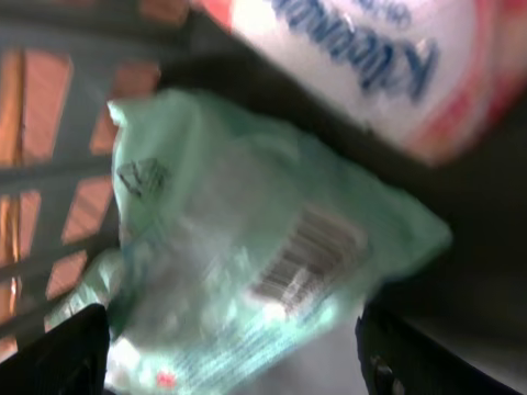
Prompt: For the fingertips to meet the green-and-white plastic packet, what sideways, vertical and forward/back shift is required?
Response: Right by 0.4 in, then up by 1.3 in, then back by 0.2 in

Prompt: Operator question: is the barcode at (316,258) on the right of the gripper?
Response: Yes

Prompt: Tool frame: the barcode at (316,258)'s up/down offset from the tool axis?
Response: Up by 1.1 in

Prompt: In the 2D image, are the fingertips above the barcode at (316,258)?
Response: No

